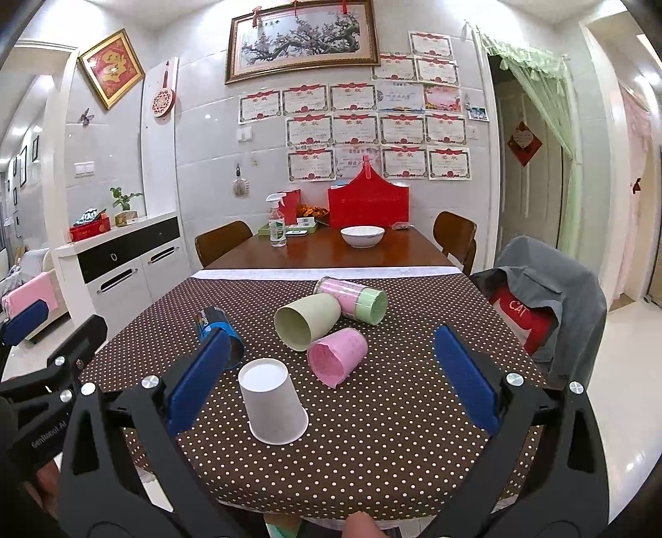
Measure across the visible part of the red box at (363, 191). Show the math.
Actual size ≈ 41.2 cm
Edge pixels: (327, 192), (408, 191)
Apparent size = √((408 − 327)² + (192 − 191)²) = 81 px
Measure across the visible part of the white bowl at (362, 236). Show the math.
Actual size ≈ 14.9 cm
Edge pixels: (341, 237), (382, 237)
Apparent size = 382 − 341 = 41 px
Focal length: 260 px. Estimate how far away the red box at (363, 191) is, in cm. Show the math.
Depth = focal length × actual size ÷ apparent size = 260 × 41.2 ÷ 81 = 132.2 cm
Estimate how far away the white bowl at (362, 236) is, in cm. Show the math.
Depth = focal length × actual size ÷ apparent size = 260 × 14.9 ÷ 41 = 94.5 cm
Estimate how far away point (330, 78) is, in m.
1.24
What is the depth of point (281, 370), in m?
0.24
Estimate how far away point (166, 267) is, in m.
1.43
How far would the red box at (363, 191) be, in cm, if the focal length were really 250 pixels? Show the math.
Depth = focal length × actual size ÷ apparent size = 250 × 41.2 ÷ 81 = 127.2 cm
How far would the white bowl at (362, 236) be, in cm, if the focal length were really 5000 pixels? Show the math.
Depth = focal length × actual size ÷ apparent size = 5000 × 14.9 ÷ 41 = 1817.1 cm
